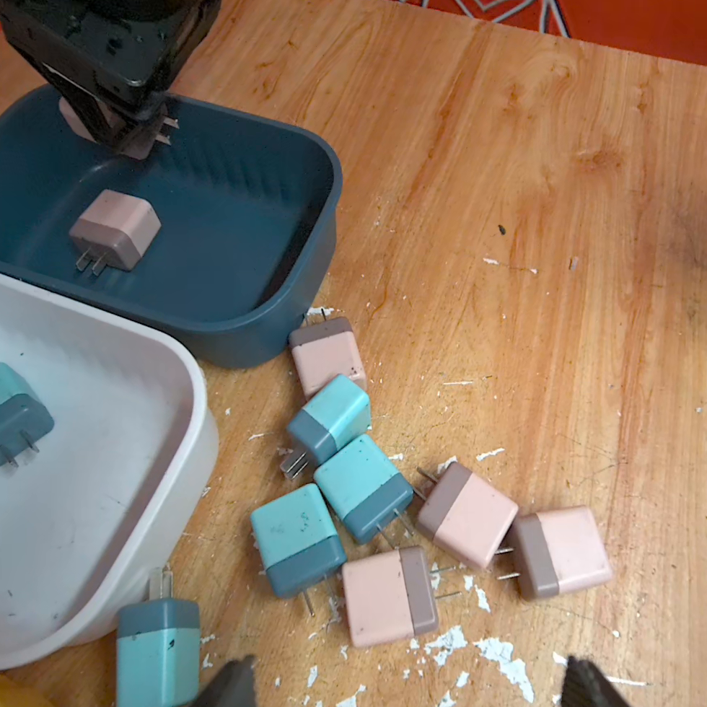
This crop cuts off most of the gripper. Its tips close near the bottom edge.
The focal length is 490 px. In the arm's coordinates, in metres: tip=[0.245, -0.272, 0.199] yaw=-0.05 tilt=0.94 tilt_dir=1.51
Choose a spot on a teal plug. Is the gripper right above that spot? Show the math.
Teal plug: at (161, 625)
Spot straight below the gripper: (401, 676)
Gap right in the picture ≈ -0.113 m
Gap up in the picture ≈ 0.021 m
Picture right, in the arm's axes = (cos(yaw), sin(yaw)) = (cos(-0.05), sin(-0.05)) = (0.999, -0.050)
Picture up, in the arm's axes = (-sin(yaw), cos(yaw)) = (0.050, 0.999)
Move = gap right × picture right + gap up × picture up = -0.113 × (0.999, -0.050) + 0.021 × (0.050, 0.999) = (-0.112, 0.027) m
New position = tip + move = (0.245, -0.272) + (-0.112, 0.027) = (0.133, -0.245) m
Distance to move = √((-0.112)² + 0.027²) = 0.115 m
Lined up (within 0.02 m)? 0.115 ≥ 0.02, so no
